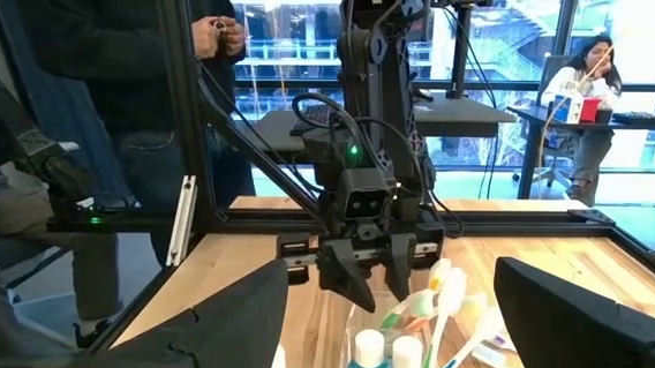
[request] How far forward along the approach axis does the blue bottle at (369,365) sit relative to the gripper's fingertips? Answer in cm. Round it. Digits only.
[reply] 13
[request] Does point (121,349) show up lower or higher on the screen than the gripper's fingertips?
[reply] lower
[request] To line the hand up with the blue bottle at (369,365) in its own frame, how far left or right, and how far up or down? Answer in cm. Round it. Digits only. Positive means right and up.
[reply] -1, -16
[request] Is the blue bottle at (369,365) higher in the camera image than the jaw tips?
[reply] no
